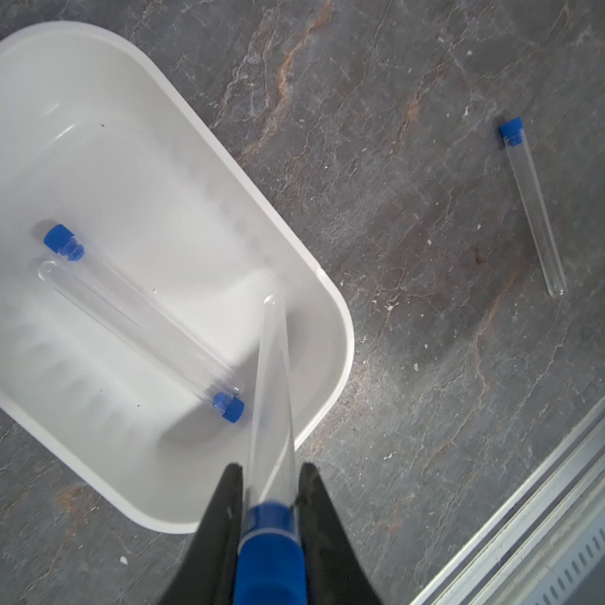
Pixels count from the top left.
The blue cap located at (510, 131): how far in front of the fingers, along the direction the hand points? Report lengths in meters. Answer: 0.258 m
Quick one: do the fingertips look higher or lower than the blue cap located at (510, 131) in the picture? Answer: lower
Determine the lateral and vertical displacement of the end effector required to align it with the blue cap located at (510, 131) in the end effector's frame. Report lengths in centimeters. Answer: right: 21.1 cm, up: 7.4 cm
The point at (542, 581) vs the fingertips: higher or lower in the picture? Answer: lower
